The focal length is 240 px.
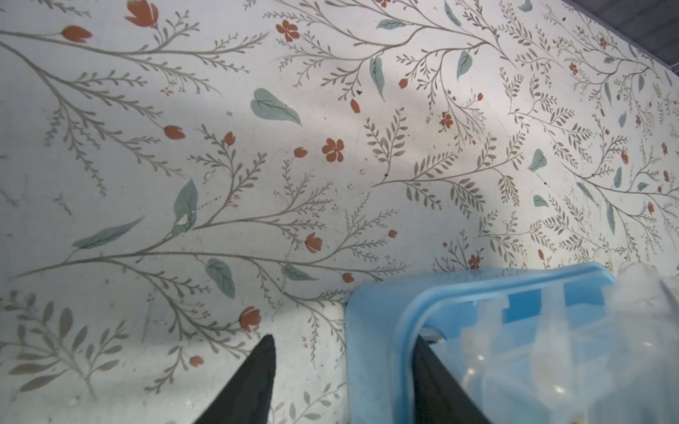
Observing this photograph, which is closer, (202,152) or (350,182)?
(202,152)

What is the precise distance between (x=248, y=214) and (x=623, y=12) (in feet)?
1.910

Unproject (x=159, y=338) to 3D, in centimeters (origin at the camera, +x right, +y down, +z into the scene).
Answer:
(-9.0, 5.9, 11.9)

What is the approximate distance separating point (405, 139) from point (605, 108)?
31.3cm

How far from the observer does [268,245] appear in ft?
0.464

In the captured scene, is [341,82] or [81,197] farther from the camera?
[341,82]

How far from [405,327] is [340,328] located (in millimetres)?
80

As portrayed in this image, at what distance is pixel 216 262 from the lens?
13.1 centimetres

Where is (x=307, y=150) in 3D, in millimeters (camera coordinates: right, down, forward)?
(-21, -38, 157)

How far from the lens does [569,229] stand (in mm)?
245

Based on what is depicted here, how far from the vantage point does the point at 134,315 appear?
0.381 ft

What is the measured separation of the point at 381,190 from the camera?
0.173 m

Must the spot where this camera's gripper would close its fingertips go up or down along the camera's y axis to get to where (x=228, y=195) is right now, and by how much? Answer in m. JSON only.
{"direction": "up", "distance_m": 0.060}

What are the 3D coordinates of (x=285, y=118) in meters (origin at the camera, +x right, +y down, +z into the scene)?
(-0.035, -0.056, 0.154)

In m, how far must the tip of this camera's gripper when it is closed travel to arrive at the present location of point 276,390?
0.069

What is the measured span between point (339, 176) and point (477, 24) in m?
0.211

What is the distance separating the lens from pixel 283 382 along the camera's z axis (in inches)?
5.35

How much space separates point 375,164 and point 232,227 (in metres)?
0.103

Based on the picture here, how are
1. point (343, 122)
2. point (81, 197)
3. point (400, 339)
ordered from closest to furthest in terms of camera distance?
point (400, 339) < point (81, 197) < point (343, 122)

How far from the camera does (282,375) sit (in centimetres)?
13.6

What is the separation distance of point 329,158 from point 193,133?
8.0 centimetres

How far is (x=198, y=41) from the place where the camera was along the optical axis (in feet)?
0.462

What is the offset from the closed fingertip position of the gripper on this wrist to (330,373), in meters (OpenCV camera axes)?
(-0.005, 0.041, 0.051)

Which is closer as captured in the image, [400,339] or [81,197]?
[400,339]

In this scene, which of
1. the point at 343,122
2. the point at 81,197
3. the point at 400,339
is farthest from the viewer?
the point at 343,122

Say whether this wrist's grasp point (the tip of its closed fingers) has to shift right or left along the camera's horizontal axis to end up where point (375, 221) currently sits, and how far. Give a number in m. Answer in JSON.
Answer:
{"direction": "right", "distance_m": 0.026}

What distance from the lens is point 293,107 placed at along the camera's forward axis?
15.6 cm
